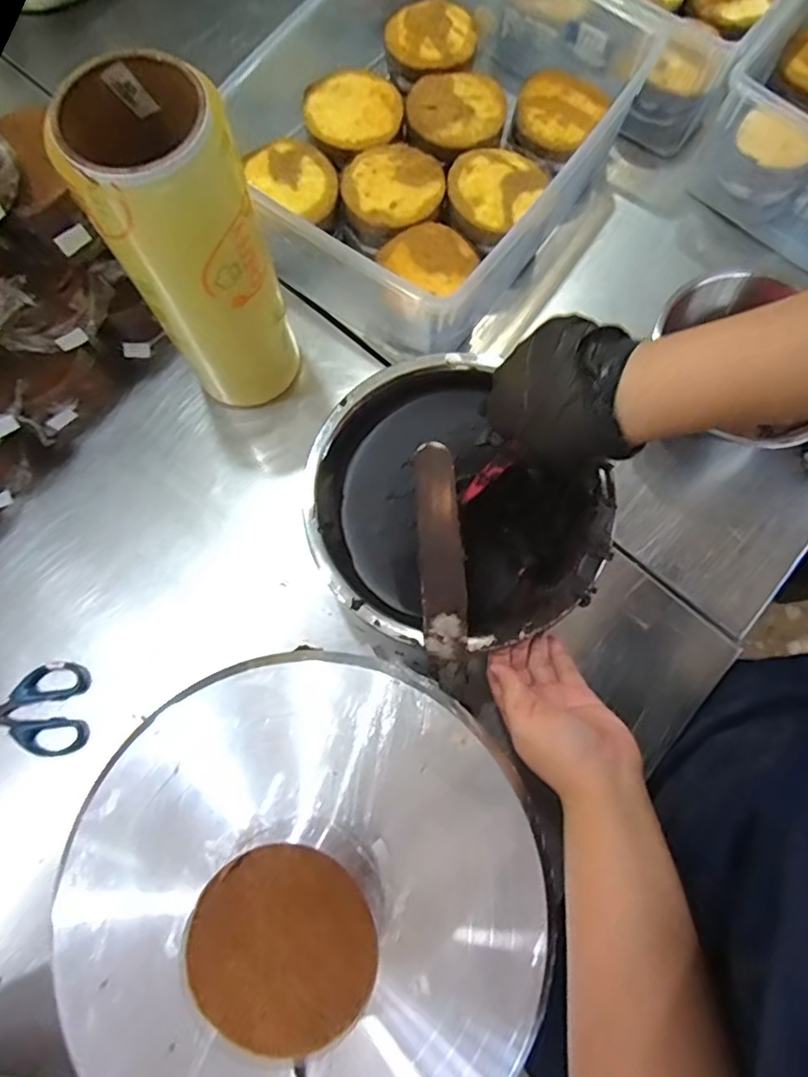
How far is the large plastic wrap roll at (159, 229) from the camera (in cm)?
44.9
